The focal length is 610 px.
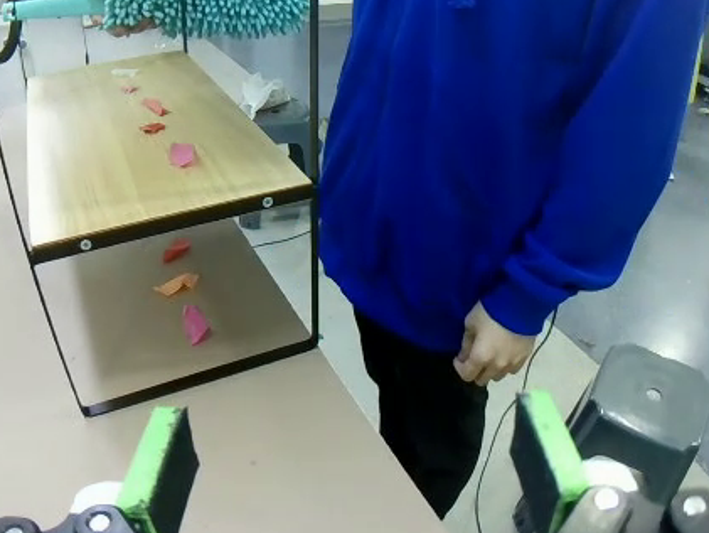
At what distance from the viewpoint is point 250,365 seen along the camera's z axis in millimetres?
500

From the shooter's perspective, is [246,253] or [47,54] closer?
[246,253]

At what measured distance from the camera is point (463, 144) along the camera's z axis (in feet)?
1.904

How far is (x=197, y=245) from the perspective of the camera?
2.136ft

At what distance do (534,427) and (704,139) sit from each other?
385.3 cm

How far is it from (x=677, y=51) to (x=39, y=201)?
524mm

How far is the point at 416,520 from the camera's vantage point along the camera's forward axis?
0.389 meters

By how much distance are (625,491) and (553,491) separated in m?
0.016

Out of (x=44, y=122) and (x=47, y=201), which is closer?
(x=47, y=201)

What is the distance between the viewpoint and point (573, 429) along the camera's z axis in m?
1.130

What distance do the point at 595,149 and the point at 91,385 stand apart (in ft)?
1.592

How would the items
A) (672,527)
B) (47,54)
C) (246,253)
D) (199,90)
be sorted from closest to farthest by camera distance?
(672,527), (199,90), (246,253), (47,54)

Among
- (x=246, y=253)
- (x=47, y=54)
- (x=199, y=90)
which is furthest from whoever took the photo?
(x=47, y=54)

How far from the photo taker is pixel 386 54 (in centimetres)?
63.6

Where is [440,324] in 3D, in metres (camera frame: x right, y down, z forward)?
(0.103, 0.070, 0.721)

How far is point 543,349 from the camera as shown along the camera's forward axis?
5.813ft

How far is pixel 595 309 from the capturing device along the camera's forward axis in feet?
6.331

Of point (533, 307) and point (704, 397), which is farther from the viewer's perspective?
point (704, 397)

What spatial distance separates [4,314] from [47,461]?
7.87 inches

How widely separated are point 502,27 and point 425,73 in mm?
103

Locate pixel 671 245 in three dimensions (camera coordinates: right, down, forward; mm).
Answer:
(1299, -74, 2254)

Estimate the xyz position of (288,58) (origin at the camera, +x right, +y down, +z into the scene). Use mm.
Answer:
(-309, -990, 2758)

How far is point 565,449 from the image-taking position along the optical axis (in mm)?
126
